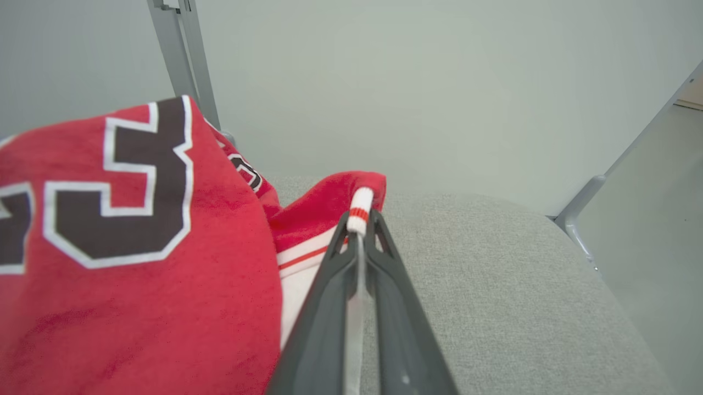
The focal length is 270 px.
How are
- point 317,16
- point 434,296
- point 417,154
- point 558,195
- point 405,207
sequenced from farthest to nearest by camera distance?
1. point 558,195
2. point 417,154
3. point 317,16
4. point 405,207
5. point 434,296

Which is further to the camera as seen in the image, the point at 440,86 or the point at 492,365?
the point at 440,86

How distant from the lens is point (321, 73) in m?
0.52

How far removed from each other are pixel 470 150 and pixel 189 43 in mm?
620

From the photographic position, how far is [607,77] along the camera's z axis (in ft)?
1.75

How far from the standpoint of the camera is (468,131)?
61.1 centimetres

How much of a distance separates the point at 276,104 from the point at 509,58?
1.517 ft

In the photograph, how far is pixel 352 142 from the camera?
0.62 meters

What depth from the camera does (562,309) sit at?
0.794 feet

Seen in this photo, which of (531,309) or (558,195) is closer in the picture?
(531,309)

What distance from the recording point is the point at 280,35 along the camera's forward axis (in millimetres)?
470

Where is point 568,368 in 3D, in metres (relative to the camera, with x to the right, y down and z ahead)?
(0.167, 0.132, 0.201)

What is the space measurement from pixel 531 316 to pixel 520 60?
0.49 meters

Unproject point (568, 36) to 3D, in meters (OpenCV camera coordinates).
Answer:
(0.402, -0.297, 0.483)

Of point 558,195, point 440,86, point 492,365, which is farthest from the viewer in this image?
point 558,195

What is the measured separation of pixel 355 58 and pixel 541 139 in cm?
47.5

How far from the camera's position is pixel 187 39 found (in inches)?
18.44

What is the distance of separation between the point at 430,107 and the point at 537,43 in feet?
0.71

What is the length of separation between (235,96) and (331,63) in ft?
0.67

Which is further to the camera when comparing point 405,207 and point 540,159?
point 540,159

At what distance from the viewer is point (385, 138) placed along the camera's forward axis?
61.6 cm

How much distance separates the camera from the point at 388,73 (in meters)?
0.52

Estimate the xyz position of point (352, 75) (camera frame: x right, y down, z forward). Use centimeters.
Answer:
(0.3, -23.3, 52.1)
